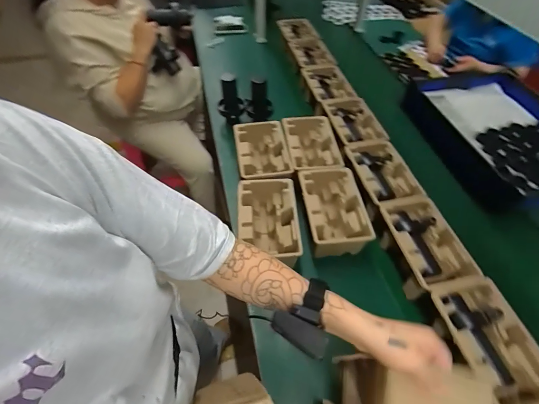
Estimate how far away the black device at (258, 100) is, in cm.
102.2
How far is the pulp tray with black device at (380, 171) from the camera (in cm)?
84.2
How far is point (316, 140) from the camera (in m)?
0.858
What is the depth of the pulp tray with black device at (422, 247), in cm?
72.3
